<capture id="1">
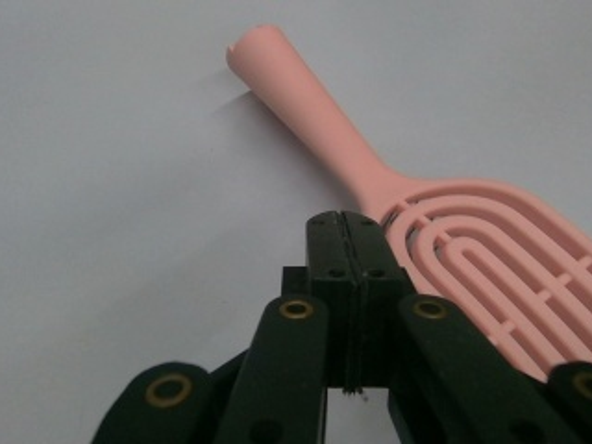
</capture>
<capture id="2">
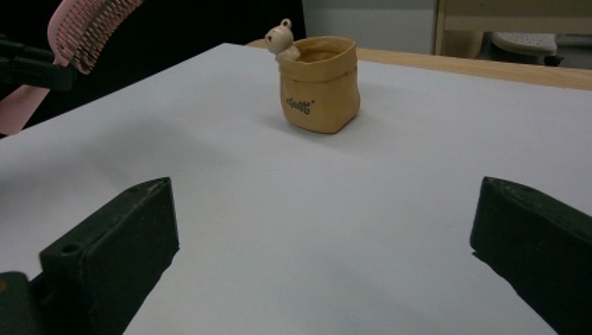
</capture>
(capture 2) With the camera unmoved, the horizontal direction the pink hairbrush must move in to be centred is right.
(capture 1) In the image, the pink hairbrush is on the right.
